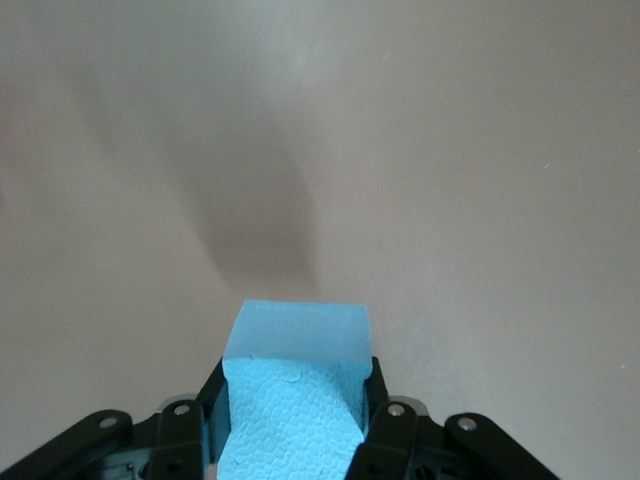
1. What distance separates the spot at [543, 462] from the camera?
Around 12.3 inches
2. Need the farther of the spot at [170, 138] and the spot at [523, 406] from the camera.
The spot at [523, 406]
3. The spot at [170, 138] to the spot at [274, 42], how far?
Around 3.6 inches
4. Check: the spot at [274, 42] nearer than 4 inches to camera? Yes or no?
No
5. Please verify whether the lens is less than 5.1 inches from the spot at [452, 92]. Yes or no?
No
